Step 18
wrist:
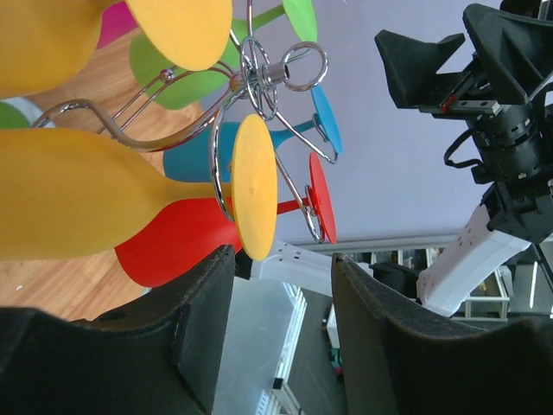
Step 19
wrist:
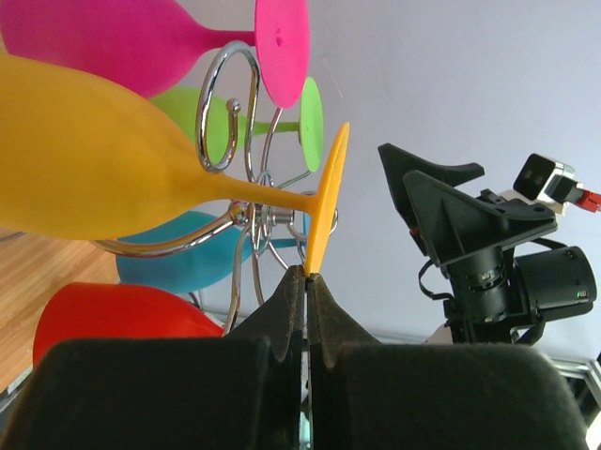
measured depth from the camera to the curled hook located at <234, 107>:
142 millimetres
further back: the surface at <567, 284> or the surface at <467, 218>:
the surface at <567, 284>
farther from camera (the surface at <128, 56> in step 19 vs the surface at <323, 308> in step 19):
the surface at <128, 56> in step 19
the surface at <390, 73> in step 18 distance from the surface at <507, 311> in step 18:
3755 millimetres
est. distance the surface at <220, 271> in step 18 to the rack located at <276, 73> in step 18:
161 millimetres
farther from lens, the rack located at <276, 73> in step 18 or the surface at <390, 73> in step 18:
the surface at <390, 73> in step 18
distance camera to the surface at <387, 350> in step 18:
65 millimetres
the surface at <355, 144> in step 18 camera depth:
731 millimetres
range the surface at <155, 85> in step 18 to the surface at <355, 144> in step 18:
504 millimetres
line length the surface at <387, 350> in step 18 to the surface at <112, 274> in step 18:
493 millimetres
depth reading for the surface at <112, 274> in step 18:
479 millimetres
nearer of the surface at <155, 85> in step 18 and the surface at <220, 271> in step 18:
the surface at <220, 271> in step 18
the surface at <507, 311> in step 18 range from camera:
3244 millimetres
